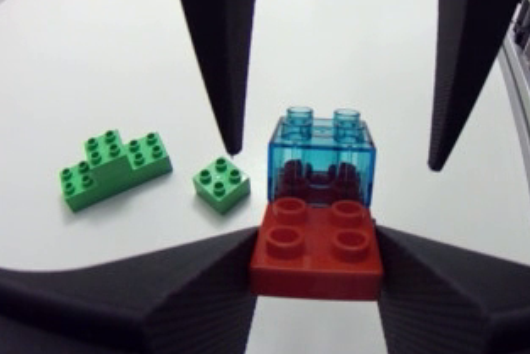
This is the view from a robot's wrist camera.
[request] Is the small green brick located at (220, 180) narrow enough to fit between gripper fingers that open to 0.63 inches?
A) No B) Yes
[reply] A
[request] In this photo, with respect to the translucent blue brick located at (322, 151), does the small green brick located at (220, 180) appear left or right?
A) left B) right
[reply] A
[request] would the translucent blue brick located at (322, 151) travel farther from the camera or closer to it on its way to the small green brick located at (220, 180)?
A) farther B) closer
[reply] A
